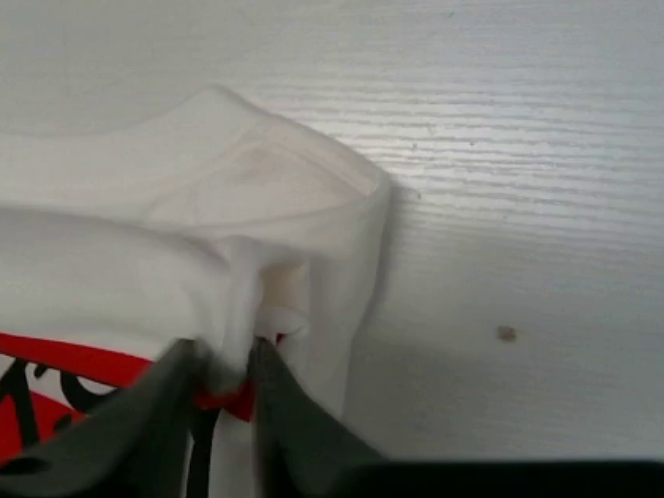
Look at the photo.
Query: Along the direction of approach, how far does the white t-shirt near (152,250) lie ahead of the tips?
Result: 40 millimetres
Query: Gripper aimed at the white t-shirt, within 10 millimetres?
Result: no
